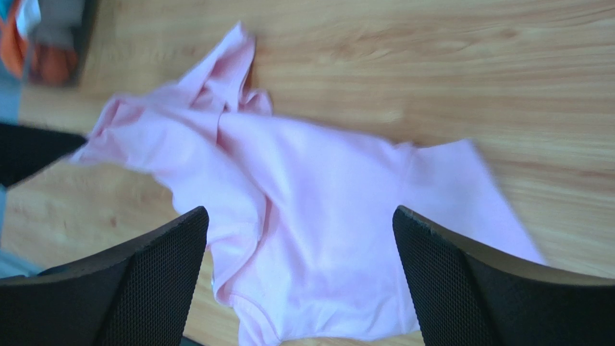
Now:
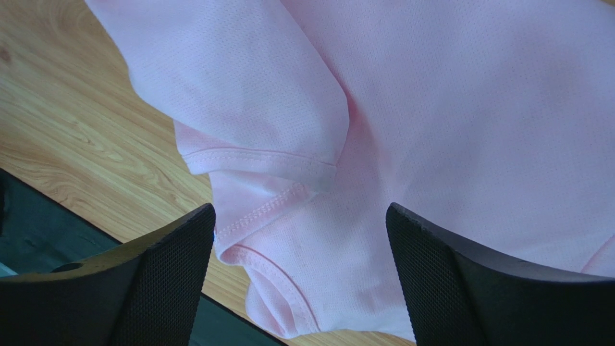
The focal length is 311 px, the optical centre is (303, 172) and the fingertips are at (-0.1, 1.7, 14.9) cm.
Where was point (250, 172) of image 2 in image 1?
[227, 237]
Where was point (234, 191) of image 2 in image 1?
[222, 257]
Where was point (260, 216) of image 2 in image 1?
[235, 266]
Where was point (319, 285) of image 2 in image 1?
[274, 306]
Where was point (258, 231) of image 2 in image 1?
[236, 276]
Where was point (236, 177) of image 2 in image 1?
[222, 245]
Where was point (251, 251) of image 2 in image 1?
[236, 295]
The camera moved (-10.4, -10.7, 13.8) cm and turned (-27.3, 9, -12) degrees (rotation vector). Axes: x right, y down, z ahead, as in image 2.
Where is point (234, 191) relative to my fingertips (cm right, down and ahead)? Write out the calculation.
In image 1: (222, 257)
Lens distortion: small
Corrected for the turn = (222, 257) rotated by (27.3, -9, 12) degrees = (166, 82)
Parallax in y = 82 − 191 = -109 px
Pixels from centre = 82 − 172 = -90 px
Depth = (focal length × move down − pixels from centre × move ahead) ÷ parallax = (311 × (-10.7) − (-90) × 13.8) ÷ (-109) = (-3327.7 − (-1242)) ÷ (-109) = -2085.7 ÷ (-109) = 19.1 cm
Right of the camera = (x − centre x) × depth ÷ focal length = (234 − 303) × 19.1 ÷ 311 = -4.2 cm
Down from the camera = (y − centre y) × depth ÷ focal length = (191 − 172) × 19.1 ÷ 311 = 1.2 cm
From the fingertips = (right, down, depth) − fingertips = (-4.2, 1.2, 19.1) − (-0.1, 1.7, 14.9) = (-4.1, -0.5, 4.2) cm
Would the fingertips close on that exact spot? no
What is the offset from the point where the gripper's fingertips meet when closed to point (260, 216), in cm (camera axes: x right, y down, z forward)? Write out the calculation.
In image 1: (235, 266)
Lens distortion: small
Corrected for the turn = (235, 266) rotated by (27.3, -9, 12) degrees = (180, 94)
Parallax in y = 94 − 216 = -122 px
Pixels from centre = 94 − 172 = -78 px
Depth = (focal length × move down − pixels from centre × move ahead) ÷ parallax = (311 × (-10.7) − (-78) × 13.8) ÷ (-122) = (-3327.7 − (-1076.4)) ÷ (-122) = -2251.3 ÷ (-122) = 18.5 cm
Right of the camera = (x − centre x) × depth ÷ focal length = (260 − 303) × 18.5 ÷ 311 = -2.6 cm
Down from the camera = (y − centre y) × depth ÷ focal length = (216 − 172) × 18.5 ÷ 311 = 2.6 cm
From the fingertips = (right, down, depth) − fingertips = (-2.6, 2.6, 18.5) − (-0.1, 1.7, 14.9) = (-2.5, 0.9, 3.6) cm
Would the fingertips close on that exact spot? no
